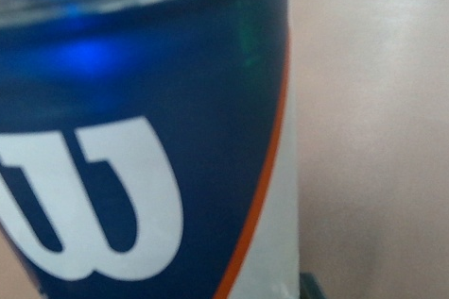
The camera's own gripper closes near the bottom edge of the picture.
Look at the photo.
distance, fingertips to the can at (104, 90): 12 centimeters
